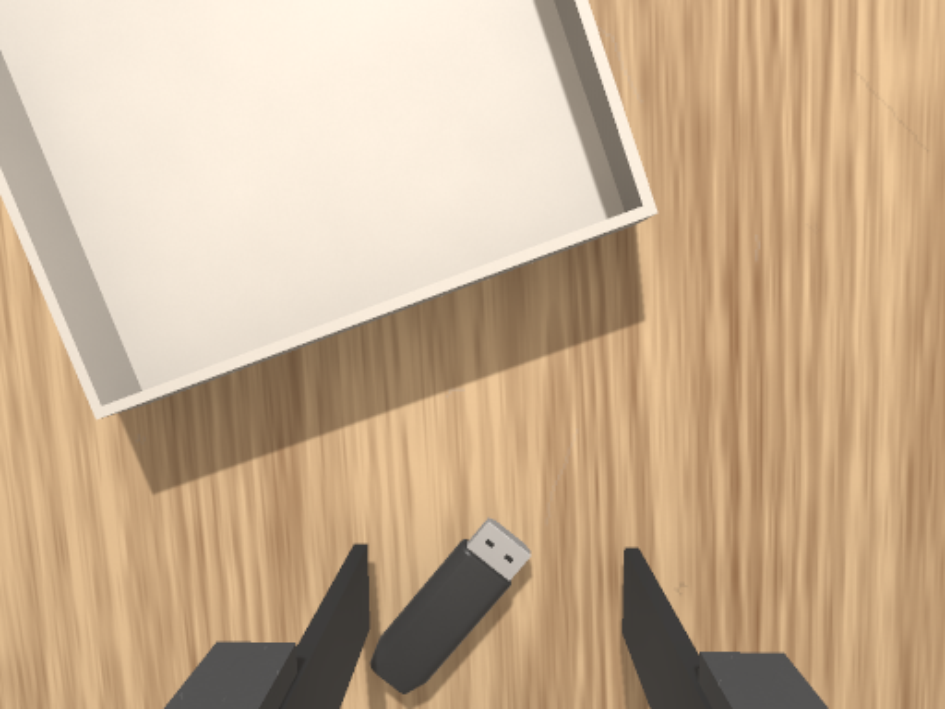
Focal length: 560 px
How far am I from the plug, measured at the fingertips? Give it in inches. 0.5
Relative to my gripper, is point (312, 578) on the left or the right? left
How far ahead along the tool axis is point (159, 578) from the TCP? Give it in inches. 0.2
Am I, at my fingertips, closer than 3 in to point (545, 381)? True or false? true
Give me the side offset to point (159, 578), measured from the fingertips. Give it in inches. left 3.6
